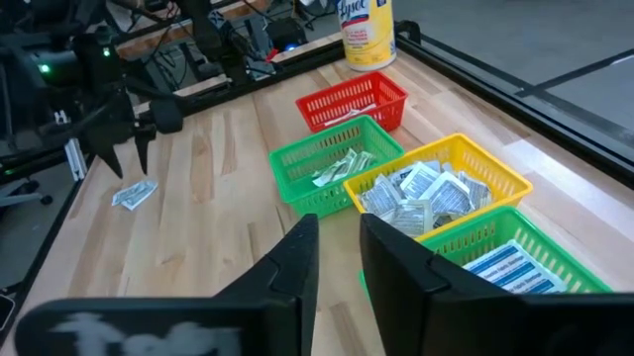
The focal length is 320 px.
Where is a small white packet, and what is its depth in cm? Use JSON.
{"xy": [448, 192], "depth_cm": 31.1}
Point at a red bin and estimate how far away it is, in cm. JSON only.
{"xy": [327, 107], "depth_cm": 53.9}
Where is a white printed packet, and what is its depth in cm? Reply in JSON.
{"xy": [507, 266], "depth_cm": 26.5}
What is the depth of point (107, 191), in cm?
57.3
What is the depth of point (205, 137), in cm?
62.5
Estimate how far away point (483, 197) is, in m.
0.32
